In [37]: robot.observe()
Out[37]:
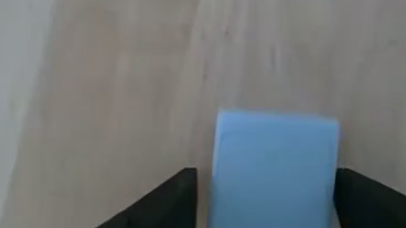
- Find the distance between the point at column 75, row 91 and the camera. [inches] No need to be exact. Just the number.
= 5
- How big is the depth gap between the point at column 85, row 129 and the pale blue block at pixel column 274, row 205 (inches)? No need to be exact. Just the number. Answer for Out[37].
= 1
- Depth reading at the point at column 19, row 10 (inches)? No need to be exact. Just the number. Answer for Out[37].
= 5
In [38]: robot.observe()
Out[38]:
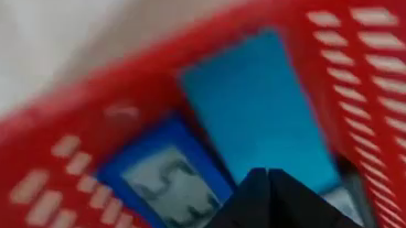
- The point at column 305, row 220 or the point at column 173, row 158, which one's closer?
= point at column 305, row 220
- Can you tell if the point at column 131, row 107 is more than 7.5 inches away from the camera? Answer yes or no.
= No.
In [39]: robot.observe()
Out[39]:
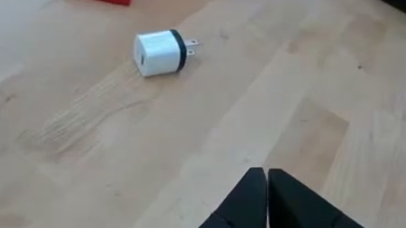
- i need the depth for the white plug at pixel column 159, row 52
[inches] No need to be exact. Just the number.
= 11
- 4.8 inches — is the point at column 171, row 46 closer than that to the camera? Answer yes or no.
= No.
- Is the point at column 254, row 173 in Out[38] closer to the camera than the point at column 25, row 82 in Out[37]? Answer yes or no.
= Yes.
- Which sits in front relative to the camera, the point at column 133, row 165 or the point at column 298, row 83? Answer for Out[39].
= point at column 133, row 165
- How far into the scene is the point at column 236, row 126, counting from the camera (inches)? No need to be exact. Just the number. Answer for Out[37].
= 4
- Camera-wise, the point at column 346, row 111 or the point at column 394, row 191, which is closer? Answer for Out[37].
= point at column 394, row 191
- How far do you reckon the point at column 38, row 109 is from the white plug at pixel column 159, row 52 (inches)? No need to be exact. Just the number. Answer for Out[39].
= 4
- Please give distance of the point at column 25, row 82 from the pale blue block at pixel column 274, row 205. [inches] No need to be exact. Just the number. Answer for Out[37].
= 4
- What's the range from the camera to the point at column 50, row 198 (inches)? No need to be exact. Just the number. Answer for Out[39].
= 8
